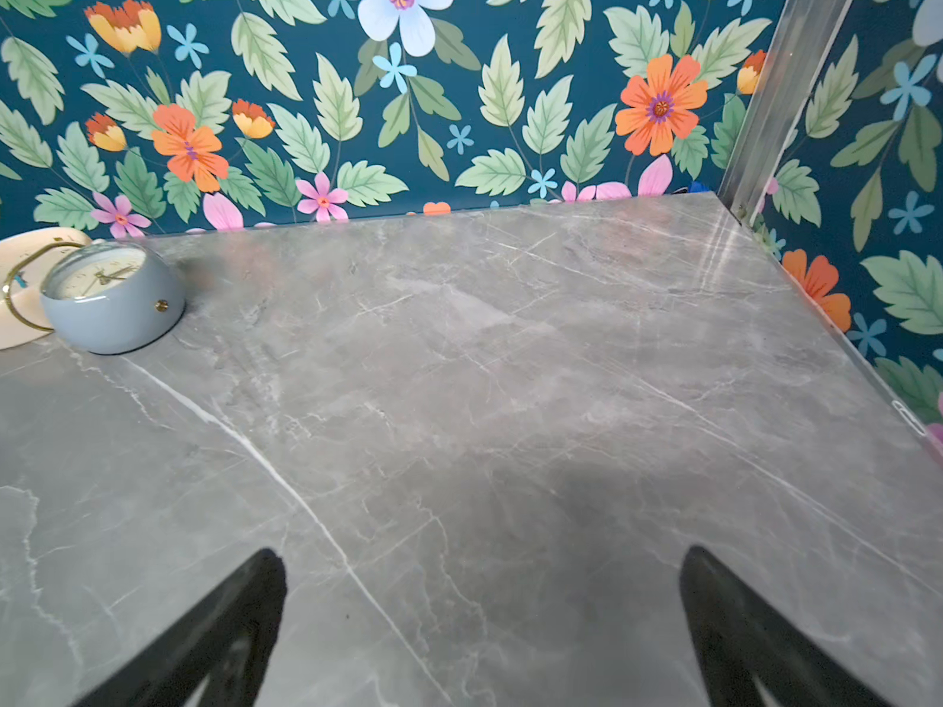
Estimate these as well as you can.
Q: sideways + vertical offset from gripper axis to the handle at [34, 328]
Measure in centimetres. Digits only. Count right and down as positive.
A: (-36.8, 5.5)
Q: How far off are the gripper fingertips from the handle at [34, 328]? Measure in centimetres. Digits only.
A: 44.5
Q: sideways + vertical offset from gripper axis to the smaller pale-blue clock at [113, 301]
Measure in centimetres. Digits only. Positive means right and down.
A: (-26.9, 2.3)
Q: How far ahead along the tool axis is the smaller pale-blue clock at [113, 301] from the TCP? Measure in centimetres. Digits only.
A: 22.1
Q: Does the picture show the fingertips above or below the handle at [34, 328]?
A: below
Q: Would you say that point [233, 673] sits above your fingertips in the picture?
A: no
